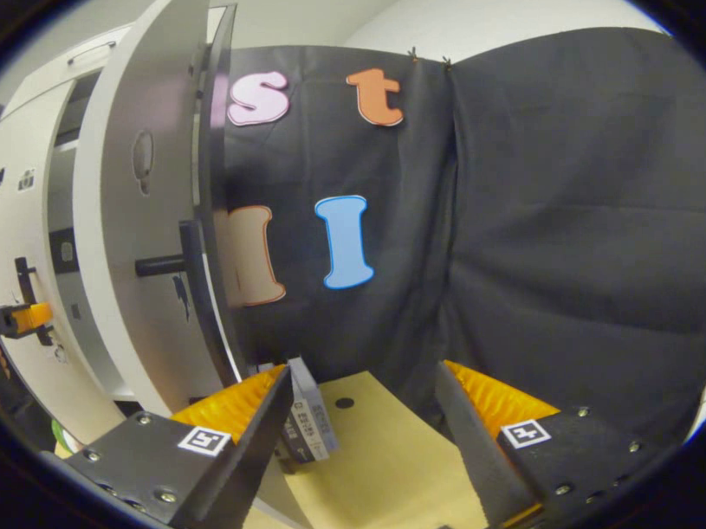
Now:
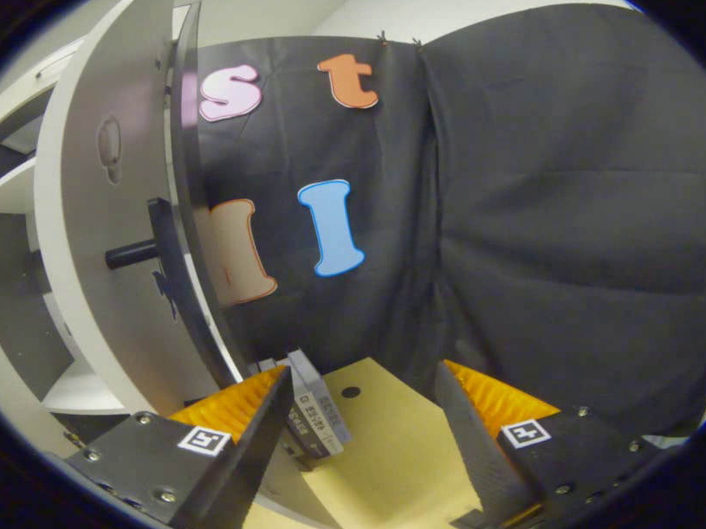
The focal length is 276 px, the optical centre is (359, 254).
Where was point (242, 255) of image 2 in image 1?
[255, 260]
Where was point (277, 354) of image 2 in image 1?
[278, 359]
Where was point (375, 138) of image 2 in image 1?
[396, 156]
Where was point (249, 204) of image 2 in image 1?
[266, 211]
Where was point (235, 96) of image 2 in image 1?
[263, 102]
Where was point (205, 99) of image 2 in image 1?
[234, 102]
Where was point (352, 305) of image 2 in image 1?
[356, 318]
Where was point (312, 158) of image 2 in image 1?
[333, 171]
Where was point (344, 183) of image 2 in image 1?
[361, 200]
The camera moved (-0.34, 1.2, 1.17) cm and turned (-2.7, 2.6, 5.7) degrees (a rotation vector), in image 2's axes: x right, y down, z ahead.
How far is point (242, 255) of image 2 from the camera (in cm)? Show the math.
Match in image 1: (255, 260)
Lens distortion: small
With the camera's turn undone = (255, 260) rotated by (2.7, -2.6, -5.7) degrees = (241, 258)
Disparity in y = 258 − 255 = 3 px, too small to triangulate
Depth ≈ 61.6 cm
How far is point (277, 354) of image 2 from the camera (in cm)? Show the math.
Match in image 1: (278, 359)
Lens distortion: too large to triangulate
Depth ≈ 69.3 cm
